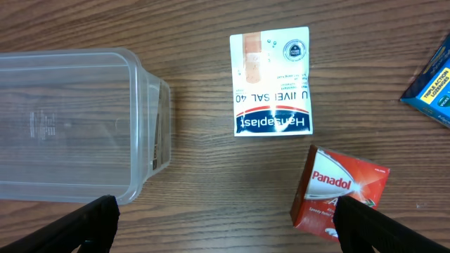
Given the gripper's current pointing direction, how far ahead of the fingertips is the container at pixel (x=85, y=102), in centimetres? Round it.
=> Around 22 centimetres
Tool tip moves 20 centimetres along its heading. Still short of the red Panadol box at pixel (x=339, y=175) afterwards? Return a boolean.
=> False
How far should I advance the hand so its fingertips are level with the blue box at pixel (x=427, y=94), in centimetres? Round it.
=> Around 13 centimetres
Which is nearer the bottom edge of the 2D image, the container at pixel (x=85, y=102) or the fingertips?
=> The fingertips
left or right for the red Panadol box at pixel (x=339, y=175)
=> Right
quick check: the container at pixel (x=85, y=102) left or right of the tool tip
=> Left
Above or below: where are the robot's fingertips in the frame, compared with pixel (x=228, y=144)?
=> Below
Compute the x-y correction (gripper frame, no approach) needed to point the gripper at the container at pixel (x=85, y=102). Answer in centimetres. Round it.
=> Left by 19 centimetres, down by 3 centimetres
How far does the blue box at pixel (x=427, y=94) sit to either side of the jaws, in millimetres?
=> Right by 190 millimetres
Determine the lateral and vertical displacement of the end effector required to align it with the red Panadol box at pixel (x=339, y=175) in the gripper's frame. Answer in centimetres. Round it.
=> Right by 12 centimetres, down by 7 centimetres
